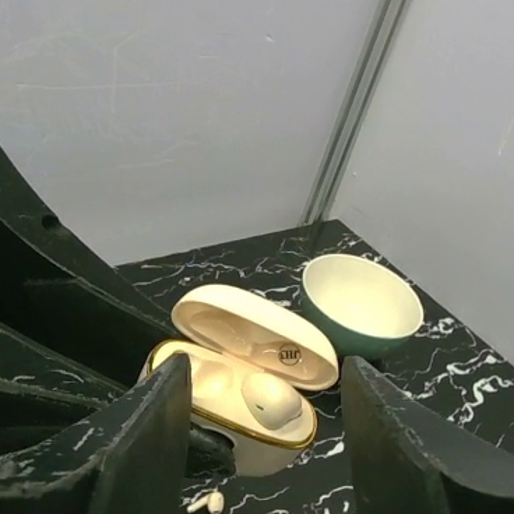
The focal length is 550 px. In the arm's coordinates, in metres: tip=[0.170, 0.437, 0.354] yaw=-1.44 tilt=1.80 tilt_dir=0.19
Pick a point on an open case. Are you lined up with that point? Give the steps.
Open case: at (236, 390)
Where the gripper would land if lowered vertically: (253, 394)
Offset right in the picture ≈ -0.005 m
Offset up in the picture ≈ 0.001 m
Picture right, in the arm's axes = (cos(yaw), sin(yaw)) = (cos(-1.44), sin(-1.44)) = (0.130, -0.991)
Picture up, in the arm's axes = (-sin(yaw), cos(yaw)) = (0.991, 0.130)
Move = offset right × picture right + offset up × picture up = -0.005 × (0.130, -0.991) + 0.001 × (0.991, 0.130) = (0.000, 0.005) m
Target = tip + move = (0.170, 0.437) + (0.000, 0.005) = (0.170, 0.442) m
Distance to move = √(0.000² + 0.005²) = 0.005 m
Lined up (within 0.02 m)? 0.005 < 0.02, so yes
